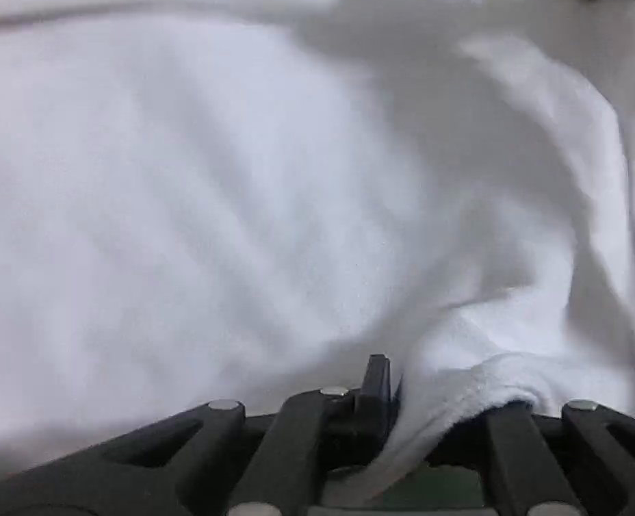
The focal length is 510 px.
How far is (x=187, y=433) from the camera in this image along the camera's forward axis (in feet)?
0.28

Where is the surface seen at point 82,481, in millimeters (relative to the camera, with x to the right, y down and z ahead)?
(-36, 32, 65)

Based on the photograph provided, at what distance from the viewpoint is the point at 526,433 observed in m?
0.08

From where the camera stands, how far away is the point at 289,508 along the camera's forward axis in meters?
0.06

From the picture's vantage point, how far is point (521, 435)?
0.08 metres

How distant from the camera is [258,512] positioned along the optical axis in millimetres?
61

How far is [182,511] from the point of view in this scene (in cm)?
6.0

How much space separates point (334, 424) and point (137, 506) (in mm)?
46

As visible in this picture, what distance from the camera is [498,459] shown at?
71mm

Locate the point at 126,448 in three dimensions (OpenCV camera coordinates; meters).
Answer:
(-0.034, 0.032, 0.079)

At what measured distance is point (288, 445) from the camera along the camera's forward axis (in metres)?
0.08
